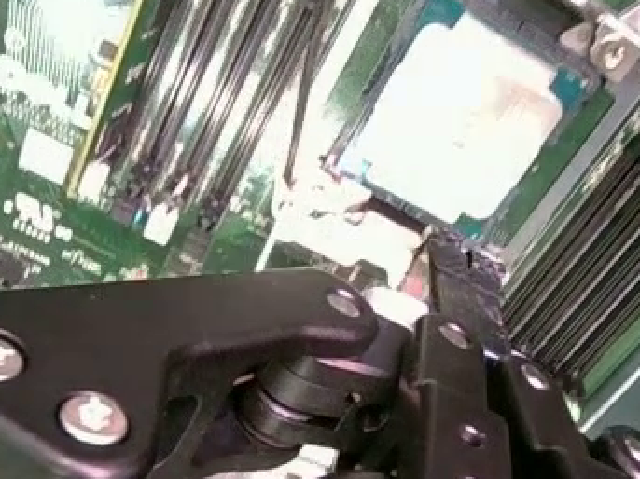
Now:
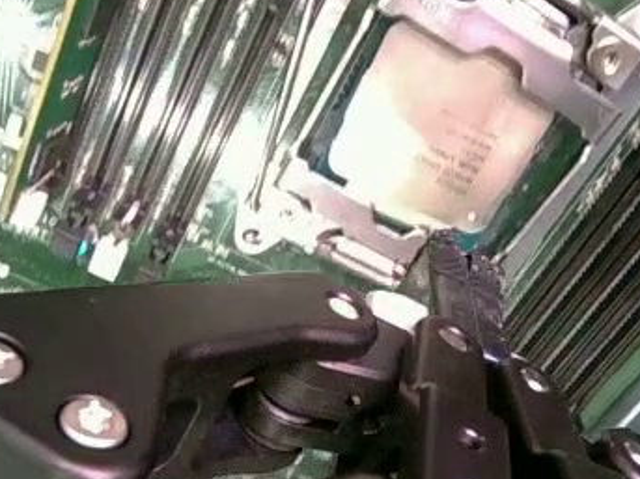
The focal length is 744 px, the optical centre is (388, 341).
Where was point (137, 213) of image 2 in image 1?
[186, 185]
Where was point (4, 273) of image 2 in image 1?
[68, 236]
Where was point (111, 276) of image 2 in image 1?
[161, 243]
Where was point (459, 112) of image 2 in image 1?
[477, 101]
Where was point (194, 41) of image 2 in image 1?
[241, 34]
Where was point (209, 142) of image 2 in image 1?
[251, 124]
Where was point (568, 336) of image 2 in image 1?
[573, 307]
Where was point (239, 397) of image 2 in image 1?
on the gripper
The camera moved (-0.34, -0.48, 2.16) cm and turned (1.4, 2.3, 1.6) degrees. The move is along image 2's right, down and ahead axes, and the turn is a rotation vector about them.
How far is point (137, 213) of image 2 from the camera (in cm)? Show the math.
In image 1: (186, 185)
Lens distortion: small
Corrected for the turn = (186, 185) rotated by (-1.4, -2.3, -1.6) degrees = (151, 208)
Disparity in x = 151 - 137 = 14 px
Pixels from centre = 151 - 388 = -237 px
Depth = (focal length * move right - pixels from centre * move ahead) / disparity = (744 * (-0.34) - (-237) * 2.16) / 14 = (-252.96 - (-511.92)) / 14 = 258.96 / 14 = 18.5 cm
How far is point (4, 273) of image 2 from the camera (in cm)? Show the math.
In image 1: (68, 236)
Lens distortion: small
Corrected for the turn = (68, 236) rotated by (-1.4, -2.3, -1.6) degrees = (30, 262)
Disparity in x = 30 - 4 = 26 px
Pixels from centre = 30 - 388 = -358 px
Depth = (focal length * move right - pixels from centre * move ahead) / disparity = (744 * (-0.34) - (-358) * 2.16) / 26 = (-252.96 - (-773.28)) / 26 = 520.32 / 26 = 20.0 cm
